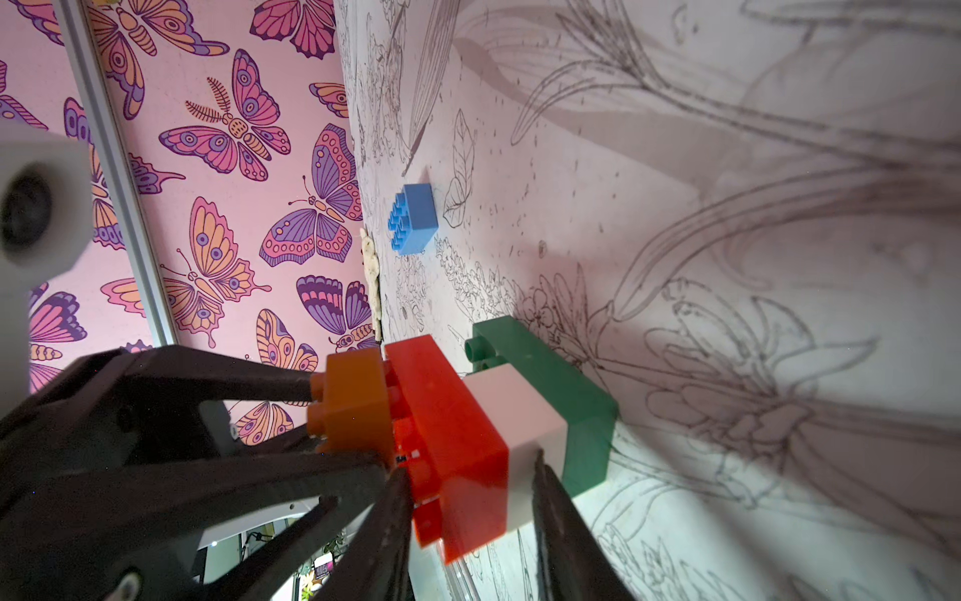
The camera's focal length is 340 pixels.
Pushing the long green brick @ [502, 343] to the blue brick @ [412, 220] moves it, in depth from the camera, farther
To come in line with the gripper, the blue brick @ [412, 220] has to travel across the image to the right.
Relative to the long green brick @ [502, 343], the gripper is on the left.
